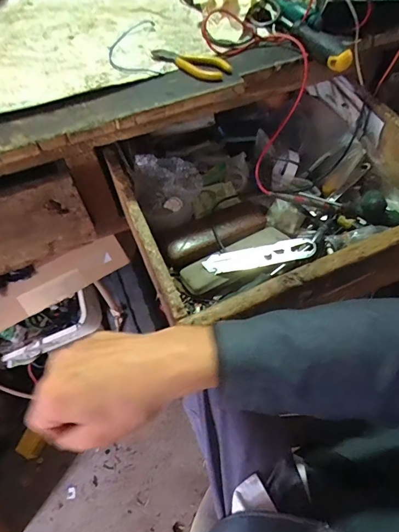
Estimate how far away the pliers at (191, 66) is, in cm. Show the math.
Edges: (153, 59), (232, 69)
Physical span across the view: about 9.8 cm
Span in the image = sqrt((232 - 153)^2 + (69 - 59)^2) = 80 px
Focal length: about 380 px
Distance from the camera = focal length * physical span / span in the image = 380 * 9.8 / 80 = 46.6 cm
